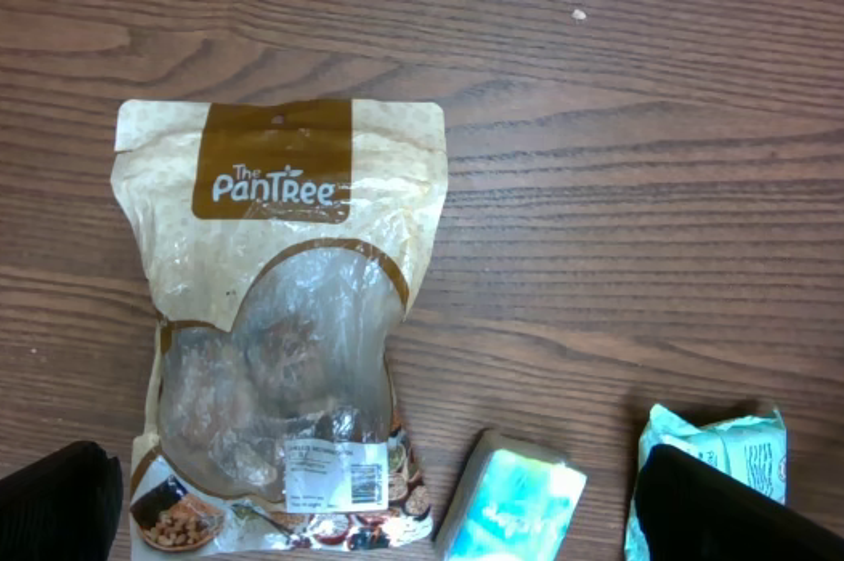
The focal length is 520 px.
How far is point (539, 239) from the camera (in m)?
0.264
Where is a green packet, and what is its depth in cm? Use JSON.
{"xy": [519, 488], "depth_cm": 25.3}
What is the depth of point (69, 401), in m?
0.270
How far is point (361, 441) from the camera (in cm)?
23.9
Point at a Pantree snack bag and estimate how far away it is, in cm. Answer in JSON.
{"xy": [281, 197], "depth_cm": 22.7}
